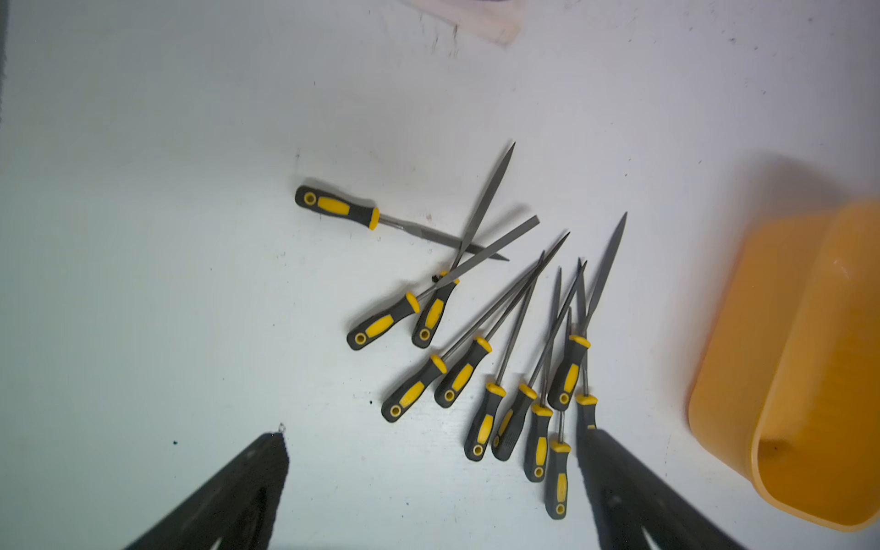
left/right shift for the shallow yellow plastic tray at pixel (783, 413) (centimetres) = right by 36.8
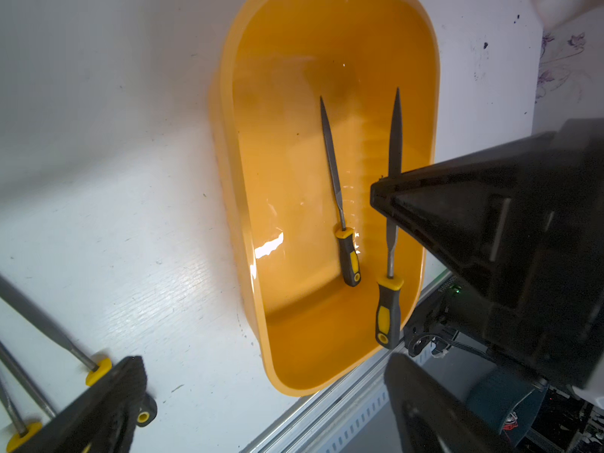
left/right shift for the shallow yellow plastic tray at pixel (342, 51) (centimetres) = right by 6.1
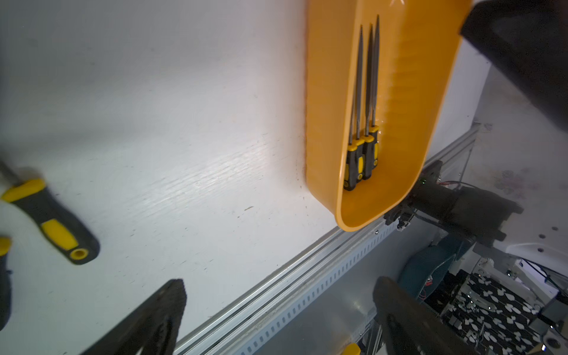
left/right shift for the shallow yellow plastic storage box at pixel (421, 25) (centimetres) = right by 16.4
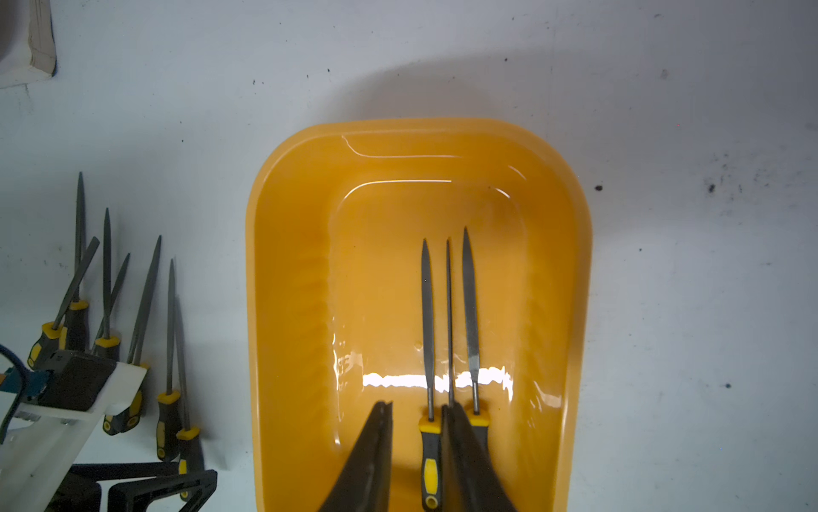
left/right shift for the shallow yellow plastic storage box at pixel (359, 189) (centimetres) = left by 3.8
